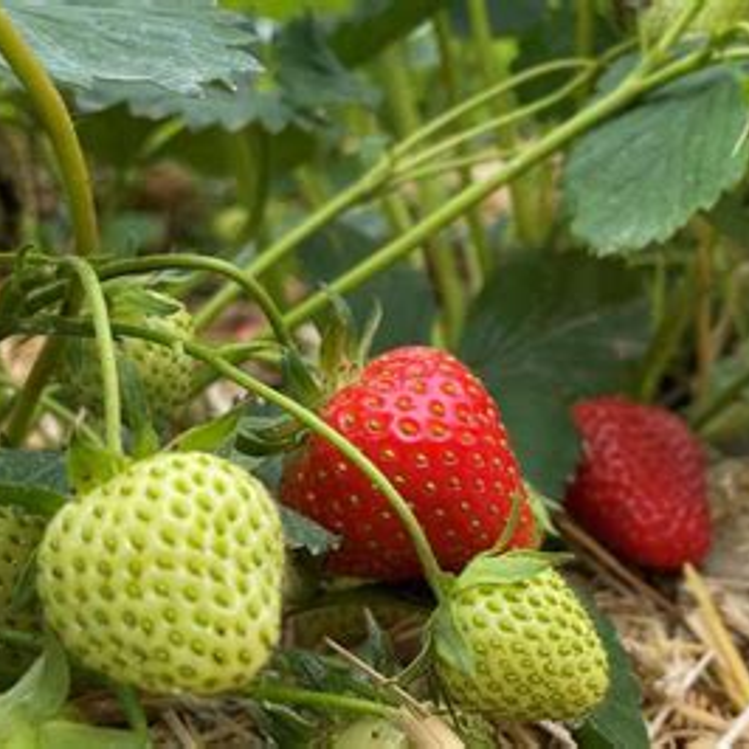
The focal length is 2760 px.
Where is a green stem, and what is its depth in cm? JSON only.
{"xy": [496, 181], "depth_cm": 45.7}
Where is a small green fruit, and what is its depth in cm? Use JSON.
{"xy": [167, 575], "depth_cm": 31.8}
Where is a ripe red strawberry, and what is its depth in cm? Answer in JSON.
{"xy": [418, 463], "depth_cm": 37.5}
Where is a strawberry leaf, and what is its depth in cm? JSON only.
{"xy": [553, 350], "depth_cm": 51.5}
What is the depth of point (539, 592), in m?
0.352
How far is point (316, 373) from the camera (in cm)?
38.5
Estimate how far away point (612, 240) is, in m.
0.449
